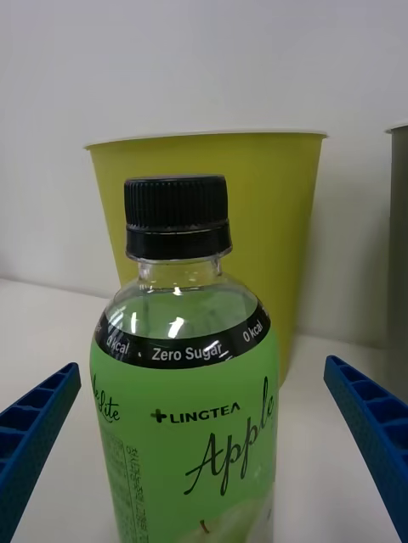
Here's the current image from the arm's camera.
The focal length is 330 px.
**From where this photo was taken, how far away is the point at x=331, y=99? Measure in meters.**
Depth: 0.321 m.

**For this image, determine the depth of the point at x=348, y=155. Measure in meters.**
It's about 0.332 m away.

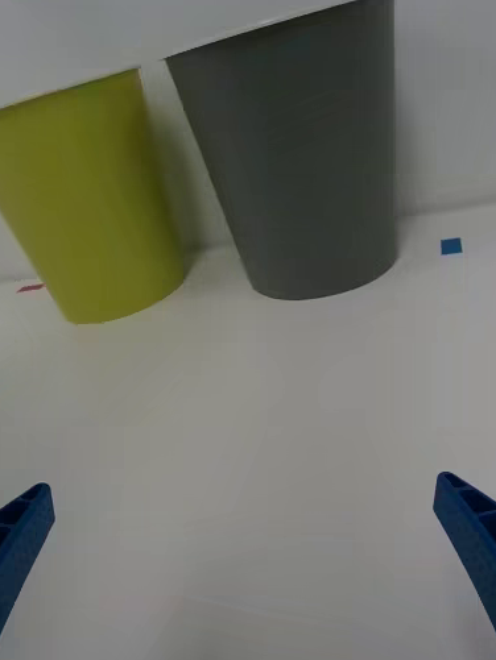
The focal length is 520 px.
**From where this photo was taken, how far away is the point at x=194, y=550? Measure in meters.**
Depth: 0.276 m.

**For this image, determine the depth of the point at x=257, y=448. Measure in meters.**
It's about 0.334 m away.

